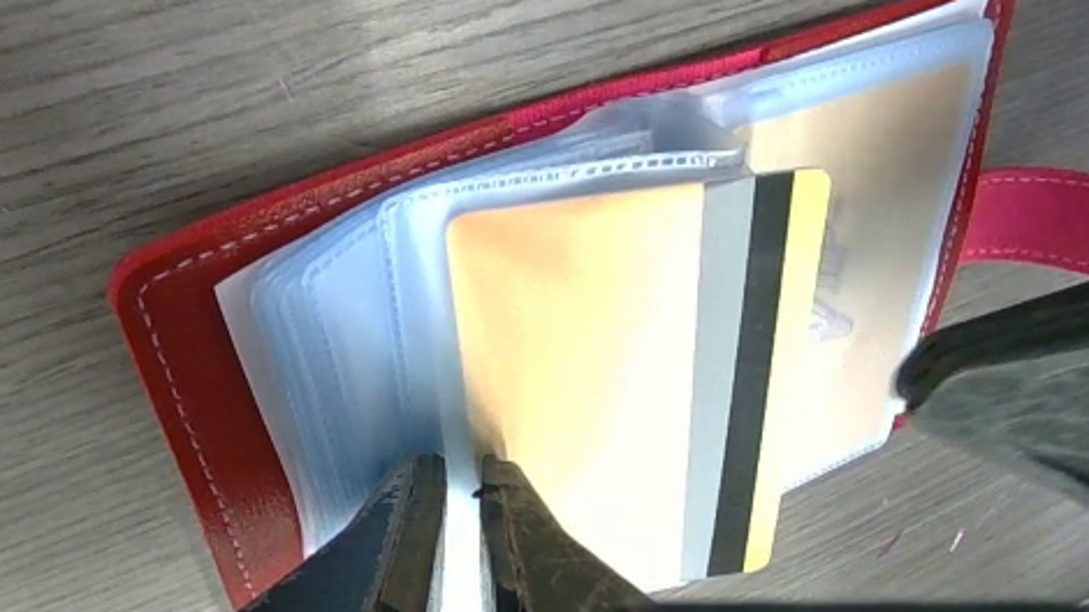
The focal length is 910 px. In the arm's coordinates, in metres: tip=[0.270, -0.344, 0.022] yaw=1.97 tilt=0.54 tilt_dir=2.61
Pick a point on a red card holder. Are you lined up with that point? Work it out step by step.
Red card holder: at (1060, 219)
Spot straight below the gripper: (433, 443)
Gap right in the image ≈ 0.128 m
Gap up in the image ≈ 0.025 m
Image right, in the arm's axes = (cos(yaw), sin(yaw)) = (cos(1.97), sin(1.97)) = (-0.389, 0.921)
Image up, in the arm's axes = (-sin(yaw), cos(yaw)) = (-0.921, -0.389)
Move = gap right · image right + gap up · image up = 0.128 · (-0.389, 0.921) + 0.025 · (-0.921, -0.389) = (-0.073, 0.108) m
Goal = tip + move = (0.270, -0.344) + (-0.073, 0.108) = (0.197, -0.236) m
Distance to move = √((-0.073)² + 0.108²) = 0.130 m
Lined up (within 0.02 m)? 0.130 ≥ 0.02, so no
